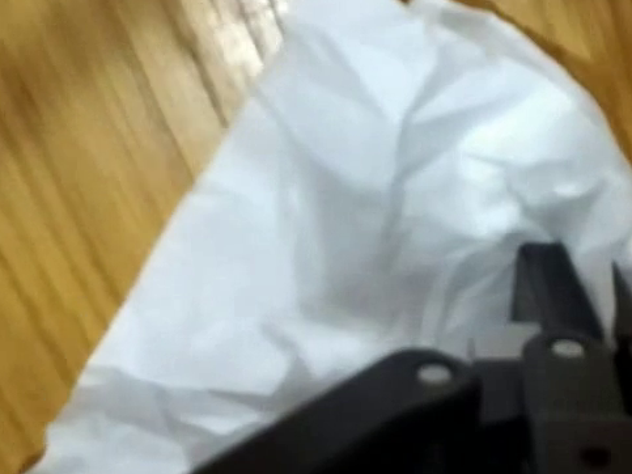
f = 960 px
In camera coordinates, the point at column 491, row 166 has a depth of 15.9 centimetres.
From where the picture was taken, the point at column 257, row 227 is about 17.0 centimetres away.
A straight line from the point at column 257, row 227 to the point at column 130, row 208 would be 2.6 centimetres long.
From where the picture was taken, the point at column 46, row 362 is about 19.3 centimetres away.
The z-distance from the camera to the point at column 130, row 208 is 17.9 centimetres.
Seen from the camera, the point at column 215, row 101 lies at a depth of 17.0 centimetres.
